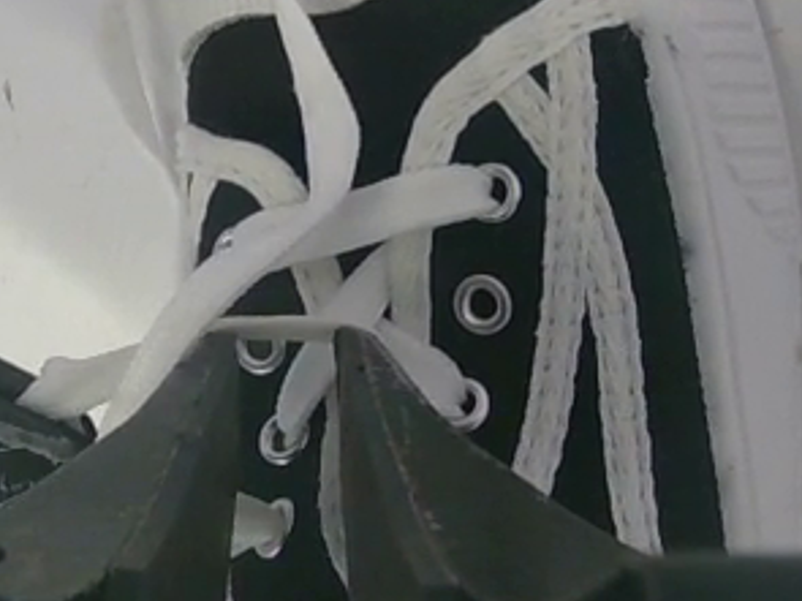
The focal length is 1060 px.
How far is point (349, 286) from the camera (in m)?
0.154
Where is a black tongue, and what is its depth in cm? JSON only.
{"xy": [411, 31], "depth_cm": 15.9}
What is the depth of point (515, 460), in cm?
14.3
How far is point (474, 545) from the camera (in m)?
0.077
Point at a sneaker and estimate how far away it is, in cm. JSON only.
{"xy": [452, 91], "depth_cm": 15.0}
